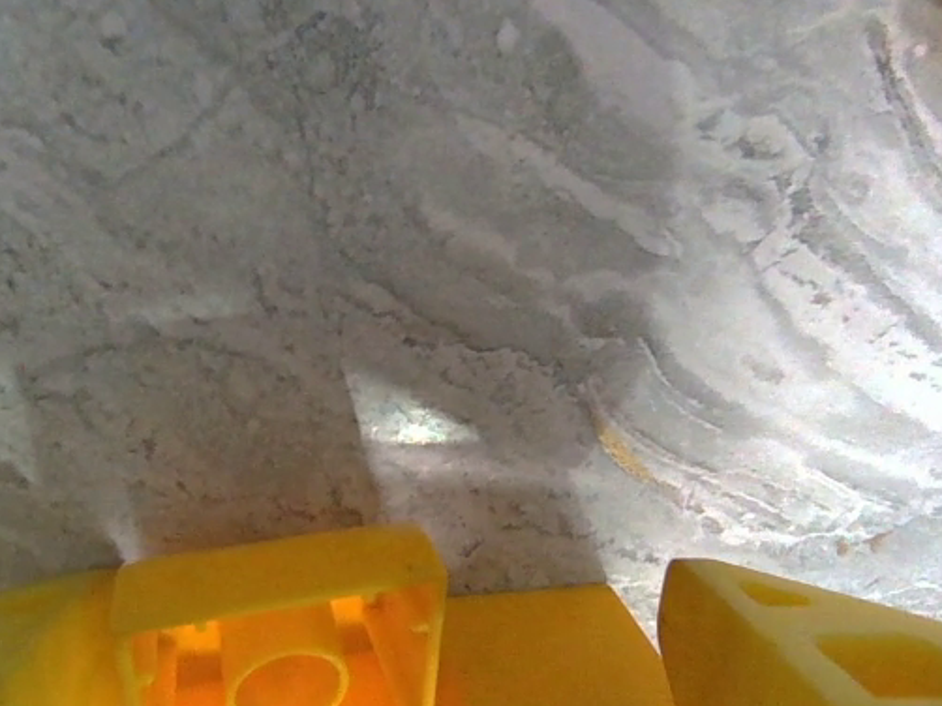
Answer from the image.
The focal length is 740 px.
Q: How far apart sideways are the gripper tips and the orange-yellow brick at pixel x=278, y=663, and in what direction? Use a full sentence.
A: To be in line with the orange-yellow brick at pixel x=278, y=663, the fingertips should slide 1.3 cm to the left.
